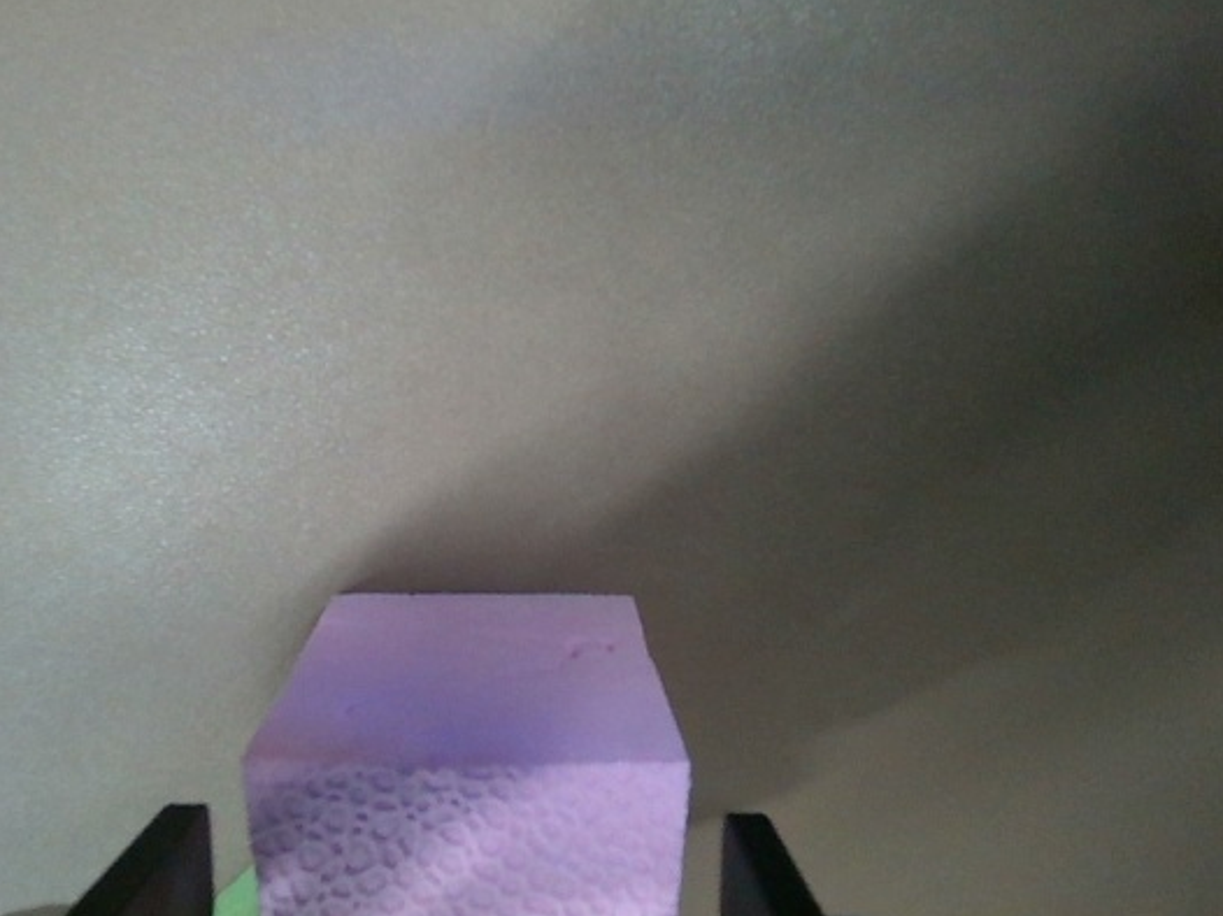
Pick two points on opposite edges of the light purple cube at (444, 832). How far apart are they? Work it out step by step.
True size ≈ 5.8 cm
Endpoints: (249, 832), (684, 832)
Size in pixels = 684 - 249 = 435 px
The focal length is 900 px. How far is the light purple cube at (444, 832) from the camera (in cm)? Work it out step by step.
Depth = focal length · true size / size in pixels = 900 · 5.8 / 435 = 12.0 cm
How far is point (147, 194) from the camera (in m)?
0.160
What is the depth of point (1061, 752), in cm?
18.8
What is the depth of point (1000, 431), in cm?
16.9
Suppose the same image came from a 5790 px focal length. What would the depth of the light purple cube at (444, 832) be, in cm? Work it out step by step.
Depth = focal length · true size / size in pixels = 5790 · 5.8 / 435 = 77.2 cm
